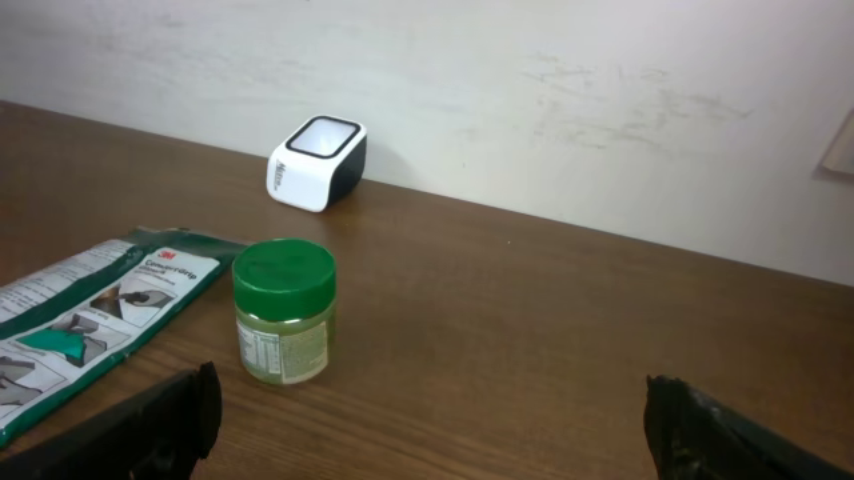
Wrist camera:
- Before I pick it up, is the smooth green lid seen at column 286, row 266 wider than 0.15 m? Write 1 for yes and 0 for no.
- 0
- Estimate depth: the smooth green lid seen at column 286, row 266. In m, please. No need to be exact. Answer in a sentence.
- Relative to the camera, the smooth green lid seen at column 286, row 266 sits at a depth of 0.28 m.
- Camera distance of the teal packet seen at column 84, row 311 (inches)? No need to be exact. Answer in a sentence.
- From where the picture was taken, the teal packet seen at column 84, row 311 is about 12 in away.
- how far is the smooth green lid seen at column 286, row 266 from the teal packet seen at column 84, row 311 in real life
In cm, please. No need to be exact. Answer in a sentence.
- The segment joining the teal packet seen at column 84, row 311 and the smooth green lid seen at column 286, row 266 has a length of 17 cm.
